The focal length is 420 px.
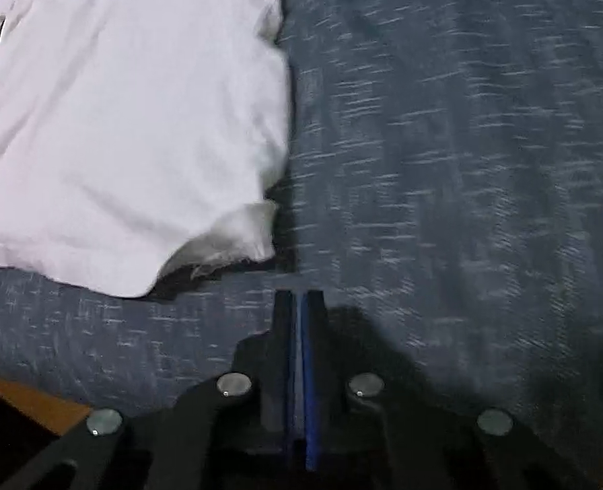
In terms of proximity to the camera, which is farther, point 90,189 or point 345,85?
point 90,189

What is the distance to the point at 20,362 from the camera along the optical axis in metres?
0.212

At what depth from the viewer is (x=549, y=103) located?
137 millimetres

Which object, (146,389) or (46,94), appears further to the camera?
(46,94)

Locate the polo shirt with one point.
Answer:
[134, 73]

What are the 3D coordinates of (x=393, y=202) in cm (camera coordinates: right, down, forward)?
(3.4, -1.5, 15.2)

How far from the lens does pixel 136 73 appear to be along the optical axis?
249 mm

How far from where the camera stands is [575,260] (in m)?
0.116

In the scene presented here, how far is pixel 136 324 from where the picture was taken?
18.4 centimetres

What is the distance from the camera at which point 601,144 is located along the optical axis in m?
0.123

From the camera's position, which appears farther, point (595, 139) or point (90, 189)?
point (90, 189)

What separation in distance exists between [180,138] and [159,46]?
9.7 cm

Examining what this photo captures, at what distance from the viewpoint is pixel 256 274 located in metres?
0.167

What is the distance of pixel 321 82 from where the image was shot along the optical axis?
188 millimetres

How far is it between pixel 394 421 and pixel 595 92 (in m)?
0.149

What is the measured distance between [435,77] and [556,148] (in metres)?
0.062

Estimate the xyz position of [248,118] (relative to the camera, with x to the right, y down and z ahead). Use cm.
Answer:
(-2.6, -6.0, 19.3)

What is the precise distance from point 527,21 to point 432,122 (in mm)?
77
